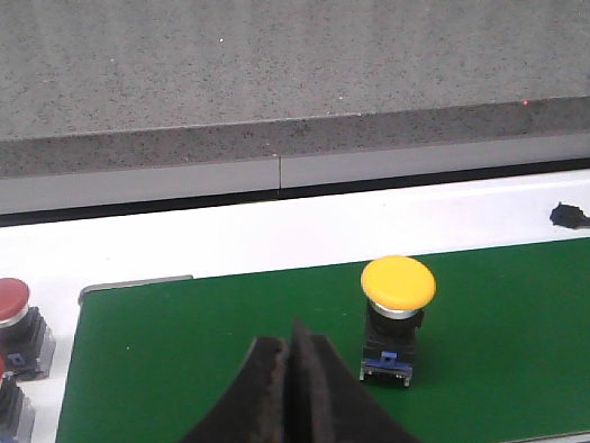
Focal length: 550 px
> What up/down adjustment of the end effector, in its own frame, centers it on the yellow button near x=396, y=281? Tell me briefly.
It's 51 mm down.
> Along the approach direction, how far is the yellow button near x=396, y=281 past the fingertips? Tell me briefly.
That'd be 176 mm.
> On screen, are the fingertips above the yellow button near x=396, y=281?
No.
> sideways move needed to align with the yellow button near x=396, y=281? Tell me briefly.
61 mm right or so.
